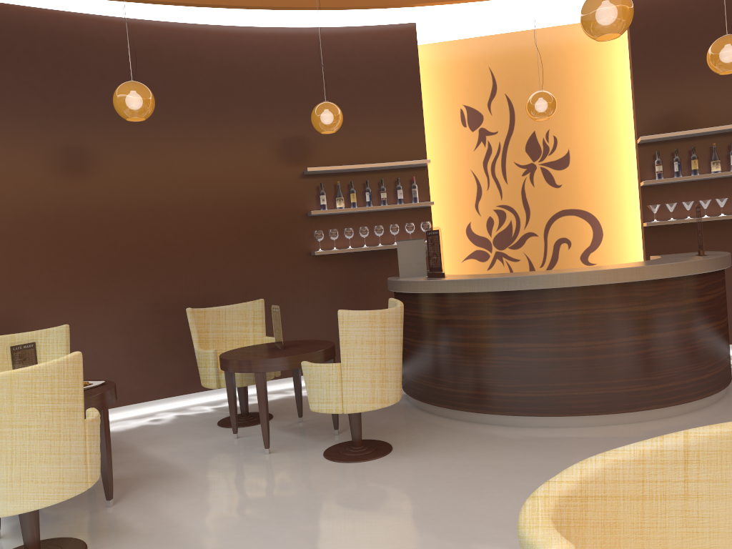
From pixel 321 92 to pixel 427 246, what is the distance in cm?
248

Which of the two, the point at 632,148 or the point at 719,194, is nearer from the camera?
the point at 719,194

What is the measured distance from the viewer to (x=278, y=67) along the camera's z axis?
6.68 meters

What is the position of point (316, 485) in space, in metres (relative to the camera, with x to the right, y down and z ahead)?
(-0.30, 1.26, 3.77)

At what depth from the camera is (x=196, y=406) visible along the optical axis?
620 centimetres

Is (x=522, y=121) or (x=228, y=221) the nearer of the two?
(x=228, y=221)

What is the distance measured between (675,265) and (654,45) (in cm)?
322

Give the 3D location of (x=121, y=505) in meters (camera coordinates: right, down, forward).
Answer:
(-1.44, 1.36, 3.73)

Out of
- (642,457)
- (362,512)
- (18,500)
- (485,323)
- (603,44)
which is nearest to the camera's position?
(642,457)

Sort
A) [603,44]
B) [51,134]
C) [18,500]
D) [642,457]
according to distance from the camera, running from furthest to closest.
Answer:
[603,44]
[51,134]
[18,500]
[642,457]

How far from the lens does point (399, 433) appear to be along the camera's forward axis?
4.70m

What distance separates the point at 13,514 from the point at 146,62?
4.66 meters

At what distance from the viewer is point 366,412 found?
539 cm

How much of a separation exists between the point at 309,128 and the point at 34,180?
2.70 meters

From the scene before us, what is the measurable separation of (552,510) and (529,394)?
3.82m

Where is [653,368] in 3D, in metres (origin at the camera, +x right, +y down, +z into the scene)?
(2.01, 0.66, 4.43)

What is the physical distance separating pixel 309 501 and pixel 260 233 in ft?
11.9

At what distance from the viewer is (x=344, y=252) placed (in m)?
6.88

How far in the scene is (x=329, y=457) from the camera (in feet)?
14.0

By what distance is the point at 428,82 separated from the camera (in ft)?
25.2

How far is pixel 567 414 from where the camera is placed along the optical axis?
4.45 m

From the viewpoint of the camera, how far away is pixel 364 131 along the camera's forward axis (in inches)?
271

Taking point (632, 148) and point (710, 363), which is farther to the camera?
point (632, 148)
